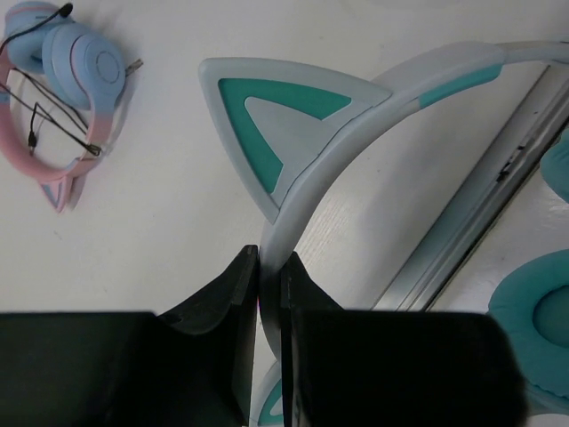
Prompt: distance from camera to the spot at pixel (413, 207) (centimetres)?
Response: 33.7 centimetres

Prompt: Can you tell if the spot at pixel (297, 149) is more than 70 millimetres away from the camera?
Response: Yes

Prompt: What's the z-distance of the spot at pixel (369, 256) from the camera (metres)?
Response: 0.350 metres

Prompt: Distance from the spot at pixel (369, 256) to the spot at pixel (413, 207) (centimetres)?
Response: 6.4 centimetres

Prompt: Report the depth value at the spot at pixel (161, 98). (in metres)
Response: 0.409 metres

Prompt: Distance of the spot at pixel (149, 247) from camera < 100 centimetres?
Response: Yes

